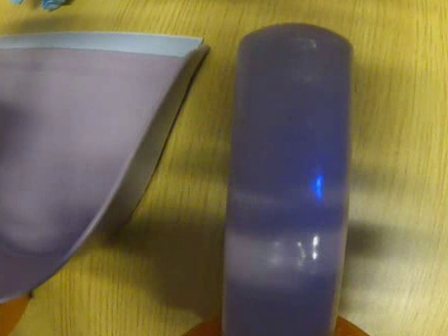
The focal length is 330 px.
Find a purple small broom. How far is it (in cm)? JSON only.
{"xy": [288, 183], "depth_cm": 8.6}
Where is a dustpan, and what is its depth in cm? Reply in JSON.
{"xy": [41, 142], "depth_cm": 15.1}
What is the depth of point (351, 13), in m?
0.136
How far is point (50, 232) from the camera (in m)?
0.149
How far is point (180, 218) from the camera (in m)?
0.145
